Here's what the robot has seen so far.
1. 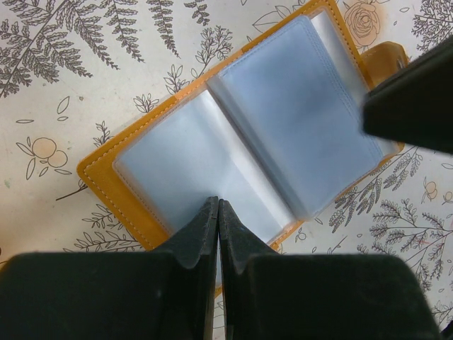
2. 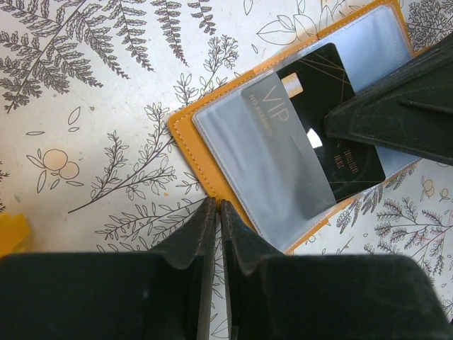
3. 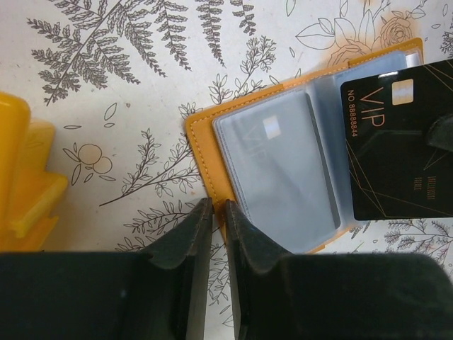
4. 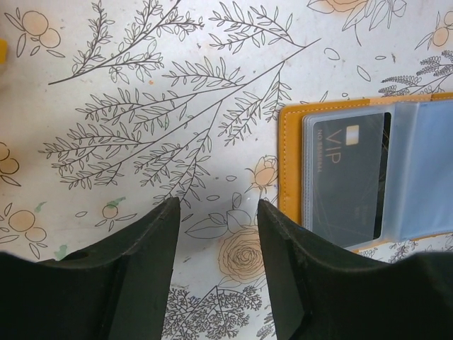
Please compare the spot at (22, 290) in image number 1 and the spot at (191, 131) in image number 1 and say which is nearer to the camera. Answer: The spot at (22, 290) in image number 1.
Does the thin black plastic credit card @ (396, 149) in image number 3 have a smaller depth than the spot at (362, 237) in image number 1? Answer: Yes.
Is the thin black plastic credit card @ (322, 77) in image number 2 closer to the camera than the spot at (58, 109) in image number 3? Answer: No.
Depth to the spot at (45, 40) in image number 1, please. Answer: 0.124m.
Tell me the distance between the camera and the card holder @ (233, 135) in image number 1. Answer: 0.148m.
